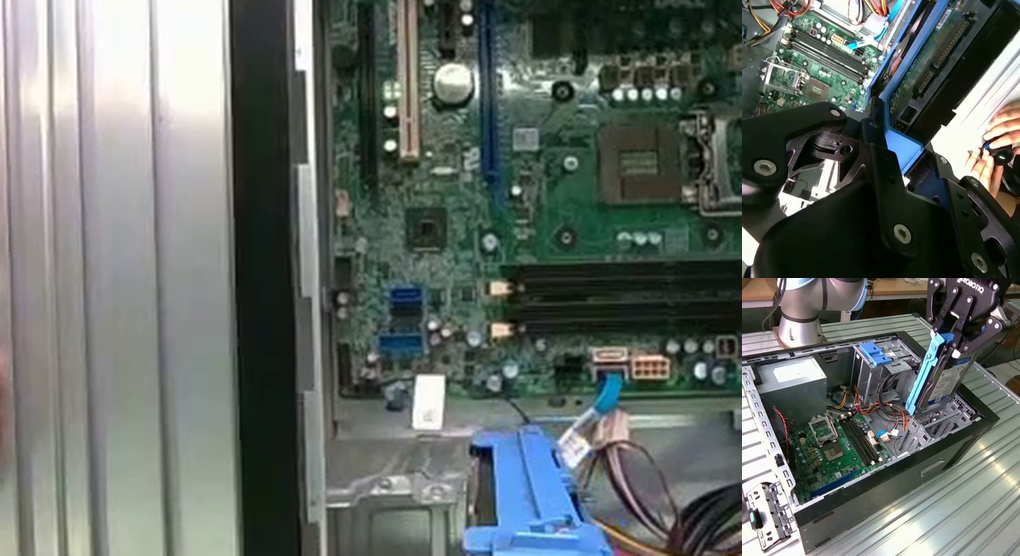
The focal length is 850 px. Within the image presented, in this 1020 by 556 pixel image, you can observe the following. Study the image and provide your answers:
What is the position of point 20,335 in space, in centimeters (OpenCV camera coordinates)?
(-18.7, 3.1, 48.2)

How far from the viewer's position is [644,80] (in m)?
0.41

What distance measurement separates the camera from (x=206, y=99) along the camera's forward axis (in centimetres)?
47.2

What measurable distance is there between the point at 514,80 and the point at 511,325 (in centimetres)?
12.6

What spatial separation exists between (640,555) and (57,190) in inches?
13.95

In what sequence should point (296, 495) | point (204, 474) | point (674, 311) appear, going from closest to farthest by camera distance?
point (296, 495) → point (674, 311) → point (204, 474)

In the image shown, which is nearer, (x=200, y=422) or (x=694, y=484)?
(x=694, y=484)

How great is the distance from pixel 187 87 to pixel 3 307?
15.5cm

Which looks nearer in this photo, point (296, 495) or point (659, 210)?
point (296, 495)

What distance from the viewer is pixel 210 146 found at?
1.546 feet

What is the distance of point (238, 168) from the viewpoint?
0.940ft

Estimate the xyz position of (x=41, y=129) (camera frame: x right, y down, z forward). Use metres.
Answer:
(-0.176, -0.080, 0.483)

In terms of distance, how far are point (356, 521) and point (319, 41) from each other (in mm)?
248

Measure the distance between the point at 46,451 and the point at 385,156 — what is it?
9.59 inches

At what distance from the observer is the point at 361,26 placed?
437mm

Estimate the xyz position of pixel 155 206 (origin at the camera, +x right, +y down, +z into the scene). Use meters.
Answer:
(-0.114, -0.038, 0.474)

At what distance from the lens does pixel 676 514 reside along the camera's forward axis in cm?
41.7

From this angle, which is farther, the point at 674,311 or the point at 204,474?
the point at 204,474

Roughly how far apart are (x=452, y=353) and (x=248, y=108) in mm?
190

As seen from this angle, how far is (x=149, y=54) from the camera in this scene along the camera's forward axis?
476 millimetres

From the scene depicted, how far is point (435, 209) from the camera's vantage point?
43.3 centimetres

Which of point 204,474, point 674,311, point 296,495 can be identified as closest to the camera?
point 296,495

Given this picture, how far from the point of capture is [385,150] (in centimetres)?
43.4
